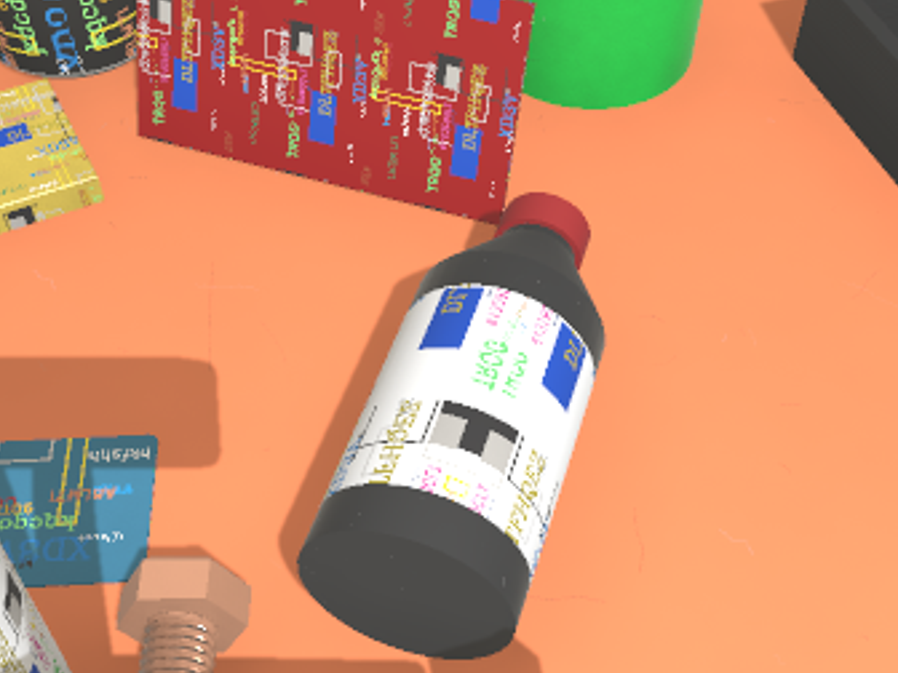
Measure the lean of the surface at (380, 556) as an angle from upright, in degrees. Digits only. 0
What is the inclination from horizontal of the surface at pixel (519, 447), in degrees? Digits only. 40
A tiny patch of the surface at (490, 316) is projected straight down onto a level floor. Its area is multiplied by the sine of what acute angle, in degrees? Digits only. 89
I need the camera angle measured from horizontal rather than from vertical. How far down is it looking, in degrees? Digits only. 48
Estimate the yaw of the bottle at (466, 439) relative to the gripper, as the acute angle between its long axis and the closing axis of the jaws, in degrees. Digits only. 74
